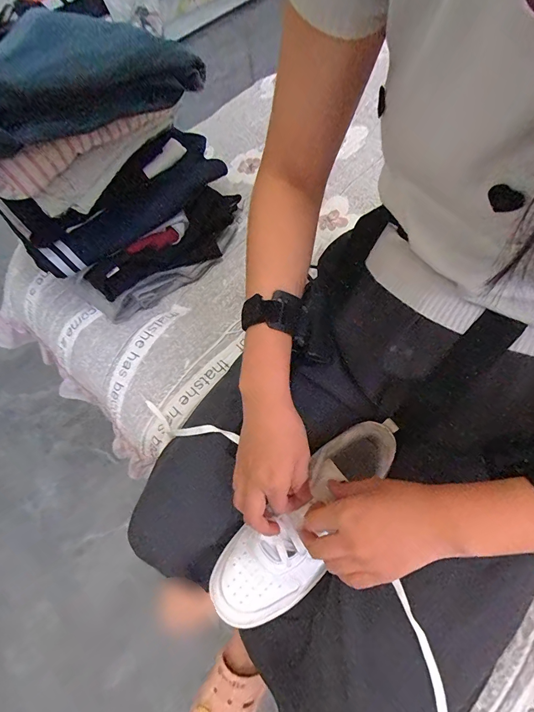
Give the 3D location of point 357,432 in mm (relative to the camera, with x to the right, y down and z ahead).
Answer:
(99, 84, 395)

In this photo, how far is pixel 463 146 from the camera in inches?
7.80

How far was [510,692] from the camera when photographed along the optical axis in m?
0.34

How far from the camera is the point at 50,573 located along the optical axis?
2.647 ft

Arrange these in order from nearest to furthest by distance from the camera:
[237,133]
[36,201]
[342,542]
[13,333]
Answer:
[342,542], [36,201], [13,333], [237,133]

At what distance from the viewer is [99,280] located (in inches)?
20.15

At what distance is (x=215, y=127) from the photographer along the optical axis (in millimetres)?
788

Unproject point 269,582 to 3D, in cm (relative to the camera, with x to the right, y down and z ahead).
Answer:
(0.3, 22.5, 35.8)

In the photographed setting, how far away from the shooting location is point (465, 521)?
25.5 centimetres

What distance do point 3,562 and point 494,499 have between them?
1.02 meters

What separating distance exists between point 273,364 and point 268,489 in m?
0.11

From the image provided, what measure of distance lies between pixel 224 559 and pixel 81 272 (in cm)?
43.4

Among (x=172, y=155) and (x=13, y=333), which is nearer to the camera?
(x=172, y=155)

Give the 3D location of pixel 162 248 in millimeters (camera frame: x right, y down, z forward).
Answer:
(-162, -165, 556)

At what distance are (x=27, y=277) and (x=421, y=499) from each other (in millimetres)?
686

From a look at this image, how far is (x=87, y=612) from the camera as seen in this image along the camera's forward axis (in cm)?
78.6

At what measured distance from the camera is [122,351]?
1.778 feet

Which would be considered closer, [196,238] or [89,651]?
[196,238]

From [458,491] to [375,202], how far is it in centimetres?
53.6

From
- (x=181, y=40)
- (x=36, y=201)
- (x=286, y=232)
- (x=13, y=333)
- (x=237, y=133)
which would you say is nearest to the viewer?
(x=286, y=232)

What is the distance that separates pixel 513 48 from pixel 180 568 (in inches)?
19.64

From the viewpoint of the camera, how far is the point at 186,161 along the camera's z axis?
0.61 m

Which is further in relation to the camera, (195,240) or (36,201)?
(195,240)
